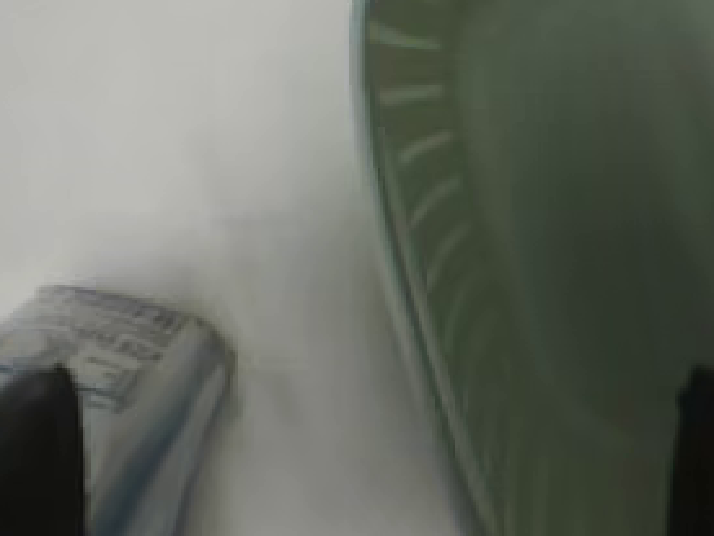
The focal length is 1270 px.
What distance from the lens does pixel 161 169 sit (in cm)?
28.0

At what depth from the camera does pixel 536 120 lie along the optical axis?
267 millimetres

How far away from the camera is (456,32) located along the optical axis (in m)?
0.26

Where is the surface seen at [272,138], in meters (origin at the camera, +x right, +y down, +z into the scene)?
(-0.019, -0.029, 0.278)

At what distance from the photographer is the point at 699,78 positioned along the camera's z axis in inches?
10.42

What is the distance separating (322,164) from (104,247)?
52 mm

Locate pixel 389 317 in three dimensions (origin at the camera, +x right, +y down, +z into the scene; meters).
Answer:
(0.007, 0.011, 0.285)

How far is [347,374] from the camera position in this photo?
28.7cm

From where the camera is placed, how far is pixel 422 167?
0.838ft

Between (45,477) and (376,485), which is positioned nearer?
(45,477)

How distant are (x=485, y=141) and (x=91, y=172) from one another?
0.286 ft

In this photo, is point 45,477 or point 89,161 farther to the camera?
point 89,161

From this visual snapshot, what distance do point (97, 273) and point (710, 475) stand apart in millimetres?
197

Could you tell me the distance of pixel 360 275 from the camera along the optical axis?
0.931ft

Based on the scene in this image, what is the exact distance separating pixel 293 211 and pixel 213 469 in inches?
2.39

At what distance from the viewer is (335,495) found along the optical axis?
0.29 meters

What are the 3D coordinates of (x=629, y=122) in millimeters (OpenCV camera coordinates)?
(58, -31, 266)

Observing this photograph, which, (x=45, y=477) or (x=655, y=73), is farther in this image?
(x=655, y=73)

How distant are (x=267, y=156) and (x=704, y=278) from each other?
0.319ft

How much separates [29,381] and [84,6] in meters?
0.17

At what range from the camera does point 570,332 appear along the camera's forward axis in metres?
0.27
